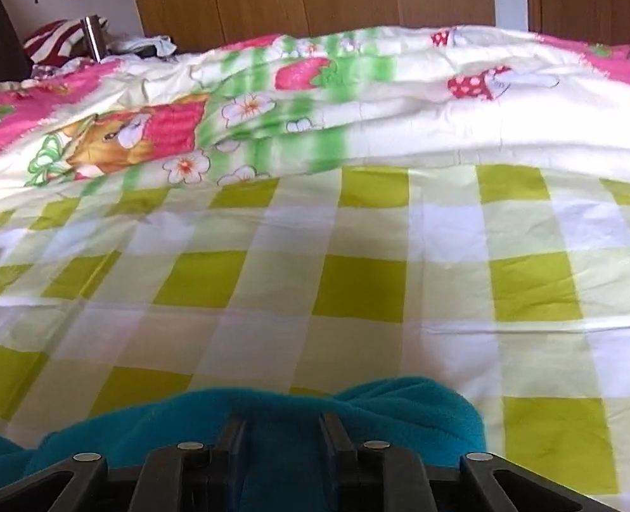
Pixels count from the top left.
Tell me the distance from the viewpoint to the spot at [529, 289]. Answer: About 0.275 m.
Check which of the spot at [341, 362] and the spot at [102, 75] is farther from the camera. Answer: The spot at [102, 75] is deeper.
which one is more distant the spot at [189, 302] or the spot at [234, 81] Answer: I'd go with the spot at [234, 81].
Checking: how far is the spot at [591, 226] from my camera right now? Answer: About 0.297 m from the camera.
If I'm looking through this camera, how far away is the spot at [459, 64]? Answer: Around 0.670 m.
Straight-line distance, the spot at [591, 226] to the spot at [189, 302]? Answer: Best guess: 0.288 m.
What is the direct line distance between the spot at [459, 64] and the spot at [234, 81]? Answer: That's roughly 0.345 m.
